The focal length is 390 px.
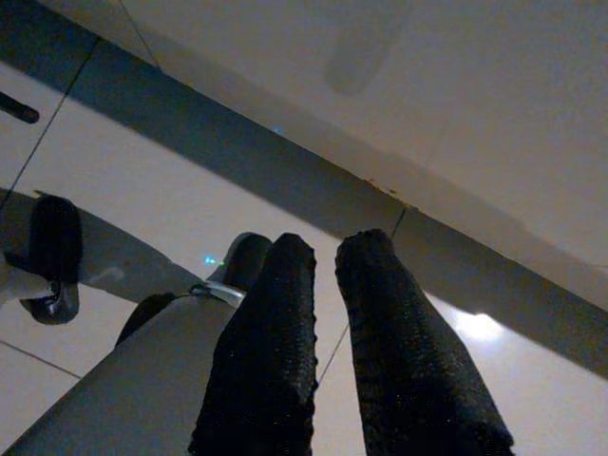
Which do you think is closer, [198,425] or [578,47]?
[198,425]

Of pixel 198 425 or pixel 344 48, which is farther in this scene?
pixel 344 48

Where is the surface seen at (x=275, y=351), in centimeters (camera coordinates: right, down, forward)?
(-0.4, 2.1, 6.0)

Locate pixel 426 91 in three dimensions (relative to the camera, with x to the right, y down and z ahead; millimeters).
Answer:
(88, -91, 269)

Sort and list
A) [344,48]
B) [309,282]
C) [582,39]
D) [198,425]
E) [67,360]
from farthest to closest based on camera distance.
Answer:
[67,360], [344,48], [582,39], [309,282], [198,425]

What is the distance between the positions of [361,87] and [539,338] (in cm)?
56.5

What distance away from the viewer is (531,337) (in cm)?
63.3

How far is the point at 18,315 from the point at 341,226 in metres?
0.531

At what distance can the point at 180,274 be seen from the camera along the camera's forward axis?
0.611m

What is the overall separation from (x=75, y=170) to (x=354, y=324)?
647 millimetres

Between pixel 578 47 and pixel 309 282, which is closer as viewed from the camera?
pixel 309 282

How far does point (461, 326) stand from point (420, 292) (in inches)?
24.74

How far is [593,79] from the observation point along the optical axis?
0.190m

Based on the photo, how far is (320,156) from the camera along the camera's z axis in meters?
0.602

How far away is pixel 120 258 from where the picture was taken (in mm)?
605

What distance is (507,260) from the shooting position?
63.1 centimetres

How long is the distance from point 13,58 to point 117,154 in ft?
0.713

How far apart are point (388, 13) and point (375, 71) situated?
6.1 cm

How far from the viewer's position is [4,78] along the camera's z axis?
59.6 centimetres

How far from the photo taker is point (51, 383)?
60.6cm

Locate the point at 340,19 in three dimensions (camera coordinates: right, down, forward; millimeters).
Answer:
(24, -129, 244)

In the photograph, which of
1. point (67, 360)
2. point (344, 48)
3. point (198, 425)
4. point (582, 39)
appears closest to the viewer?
point (198, 425)

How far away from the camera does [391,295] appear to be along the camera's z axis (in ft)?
0.229
